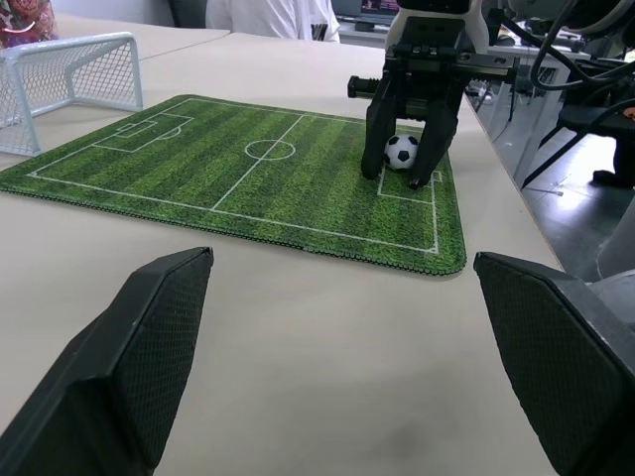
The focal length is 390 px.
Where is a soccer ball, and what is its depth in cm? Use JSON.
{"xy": [402, 146], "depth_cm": 23.4}
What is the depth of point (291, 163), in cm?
24.0
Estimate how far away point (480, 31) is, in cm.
23.7
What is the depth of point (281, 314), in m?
0.134
